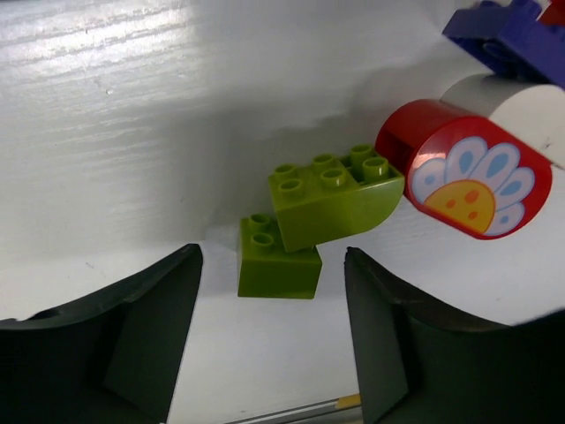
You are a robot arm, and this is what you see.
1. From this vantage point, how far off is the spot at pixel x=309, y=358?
20.7 cm
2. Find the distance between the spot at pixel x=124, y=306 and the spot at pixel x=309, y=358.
15.0 cm
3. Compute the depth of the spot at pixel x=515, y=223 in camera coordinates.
13.6 cm
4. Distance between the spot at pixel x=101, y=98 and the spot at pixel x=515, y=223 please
16.4 cm
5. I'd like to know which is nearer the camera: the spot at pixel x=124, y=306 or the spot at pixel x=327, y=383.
the spot at pixel x=124, y=306
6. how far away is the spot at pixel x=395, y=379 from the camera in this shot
7.8 cm
